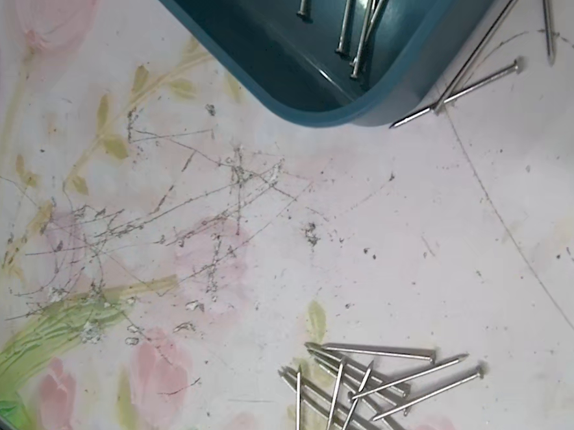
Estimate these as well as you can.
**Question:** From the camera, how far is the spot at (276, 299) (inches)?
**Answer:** About 11.6 inches

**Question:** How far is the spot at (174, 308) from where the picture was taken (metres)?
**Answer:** About 0.347 metres

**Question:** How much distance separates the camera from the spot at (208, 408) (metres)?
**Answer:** About 0.328 metres

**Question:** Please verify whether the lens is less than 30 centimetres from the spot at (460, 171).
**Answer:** Yep

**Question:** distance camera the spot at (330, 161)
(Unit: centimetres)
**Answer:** About 27.1 centimetres

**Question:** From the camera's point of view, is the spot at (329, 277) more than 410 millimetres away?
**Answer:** Nope

